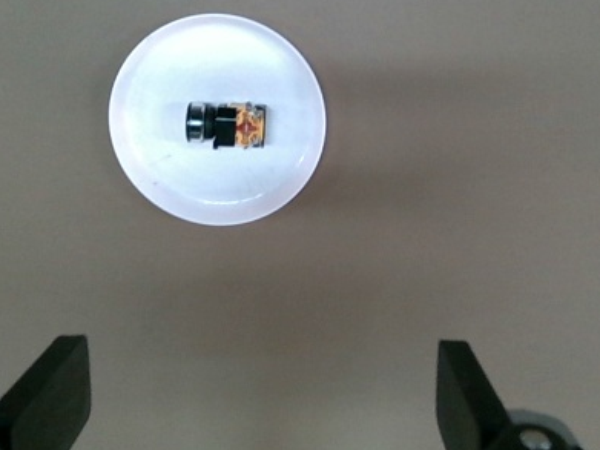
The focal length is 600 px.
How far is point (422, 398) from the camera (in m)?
0.59
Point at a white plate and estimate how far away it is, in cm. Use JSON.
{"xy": [214, 59], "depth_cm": 50.8}
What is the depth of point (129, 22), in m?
0.50
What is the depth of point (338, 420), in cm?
59.9
